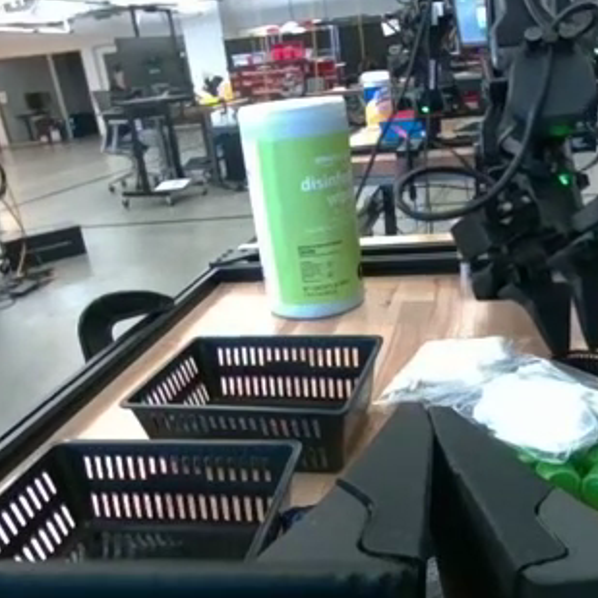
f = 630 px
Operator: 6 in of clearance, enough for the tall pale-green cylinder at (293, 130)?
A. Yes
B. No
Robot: A. Yes
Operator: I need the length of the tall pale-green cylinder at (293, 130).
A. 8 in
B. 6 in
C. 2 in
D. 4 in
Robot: A. 8 in
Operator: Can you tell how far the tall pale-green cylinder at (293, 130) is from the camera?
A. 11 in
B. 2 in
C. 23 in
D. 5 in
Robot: C. 23 in
